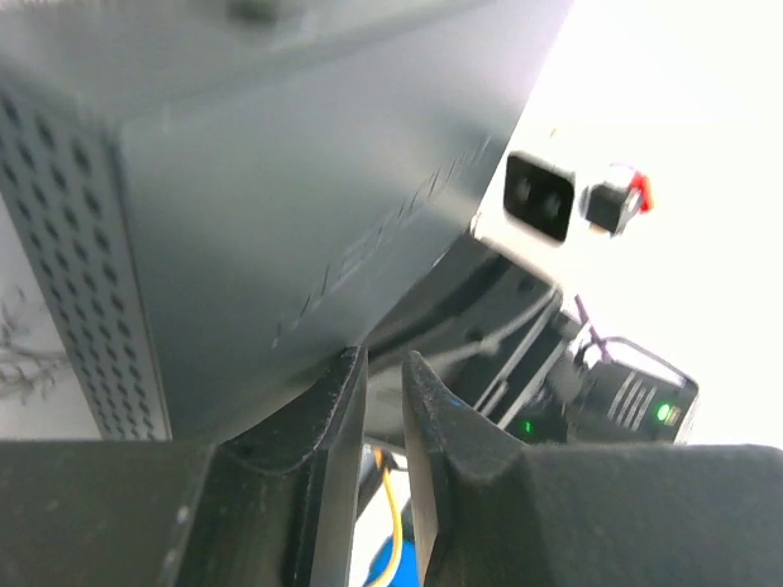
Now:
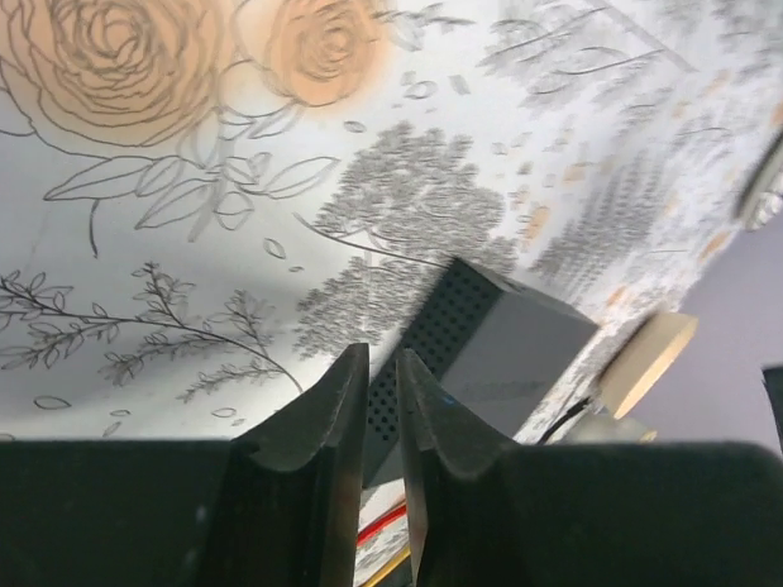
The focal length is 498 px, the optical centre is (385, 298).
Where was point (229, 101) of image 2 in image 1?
out of view
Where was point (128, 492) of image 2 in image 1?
on the gripper
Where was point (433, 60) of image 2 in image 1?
out of view
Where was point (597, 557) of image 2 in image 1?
on the gripper
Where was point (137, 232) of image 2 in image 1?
out of view
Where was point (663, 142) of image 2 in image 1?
out of view
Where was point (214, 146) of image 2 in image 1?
out of view
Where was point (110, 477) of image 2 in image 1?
on the gripper
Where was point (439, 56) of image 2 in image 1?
out of view
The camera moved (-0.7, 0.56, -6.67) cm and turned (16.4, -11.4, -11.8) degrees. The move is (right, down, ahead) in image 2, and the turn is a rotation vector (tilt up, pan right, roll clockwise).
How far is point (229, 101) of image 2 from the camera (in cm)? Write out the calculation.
In image 1: out of view, so can't triangulate
Depth by eye ≈ 9.9 cm
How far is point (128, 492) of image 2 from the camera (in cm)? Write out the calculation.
In image 1: it moves with the camera, so can't triangulate
Depth by eye ≈ 3.1 cm
